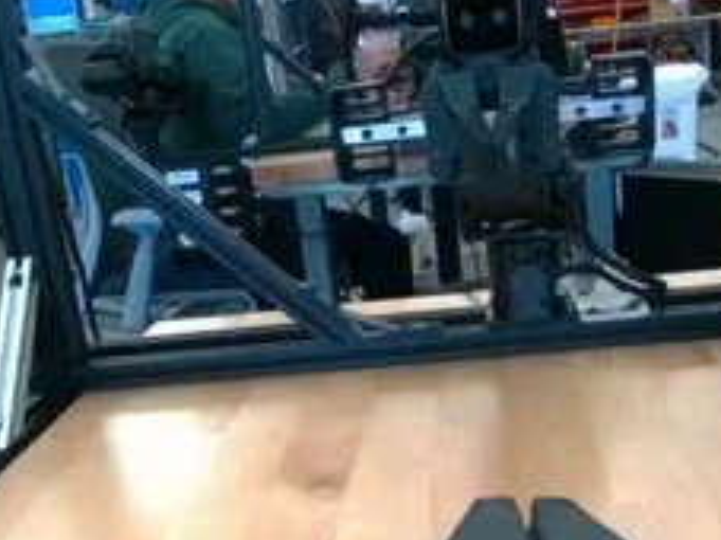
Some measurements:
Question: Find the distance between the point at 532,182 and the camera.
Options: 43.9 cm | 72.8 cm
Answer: 72.8 cm

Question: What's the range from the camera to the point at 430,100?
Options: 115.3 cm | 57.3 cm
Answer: 57.3 cm

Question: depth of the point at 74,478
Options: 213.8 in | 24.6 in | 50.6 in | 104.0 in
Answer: 24.6 in

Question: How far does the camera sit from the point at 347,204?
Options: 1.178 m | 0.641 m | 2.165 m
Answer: 2.165 m

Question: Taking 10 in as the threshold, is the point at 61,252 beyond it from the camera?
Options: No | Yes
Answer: Yes

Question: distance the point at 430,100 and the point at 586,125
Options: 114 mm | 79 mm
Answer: 114 mm

